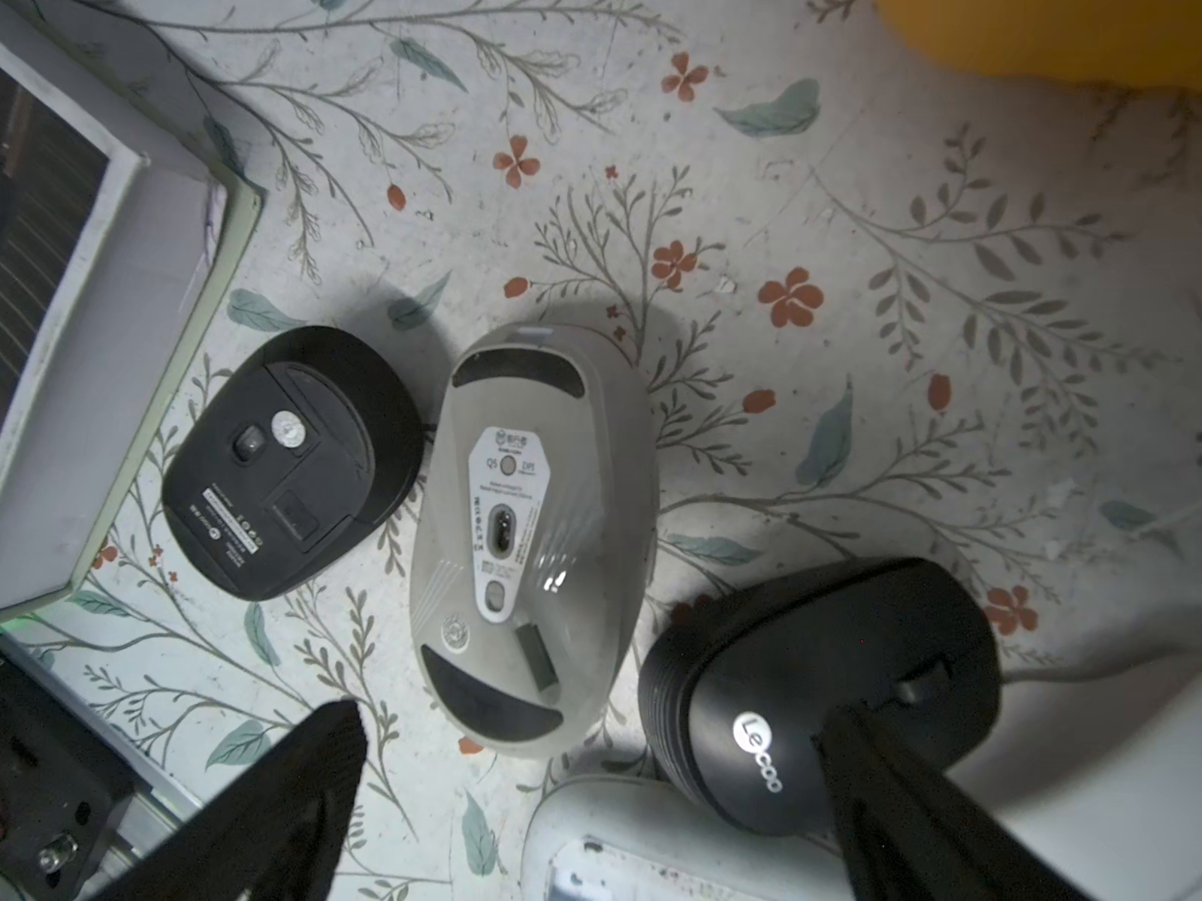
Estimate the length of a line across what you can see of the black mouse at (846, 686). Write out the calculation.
True size ≈ 9.7 cm
Edges: (655, 756), (992, 634)
Size in pixels = sqrt((992 - 655)^2 + (756 - 634)^2) = 358 px
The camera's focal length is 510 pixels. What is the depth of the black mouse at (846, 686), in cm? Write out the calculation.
Distance = focal length * true size / size in pixels = 510 * 9.7 / 358 = 13.8 cm
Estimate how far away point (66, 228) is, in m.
0.141
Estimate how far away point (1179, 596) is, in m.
0.138
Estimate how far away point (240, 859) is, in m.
0.062
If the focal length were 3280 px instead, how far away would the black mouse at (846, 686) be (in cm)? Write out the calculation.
Distance = focal length * true size / size in pixels = 3280 * 9.7 / 358 = 88.9 cm
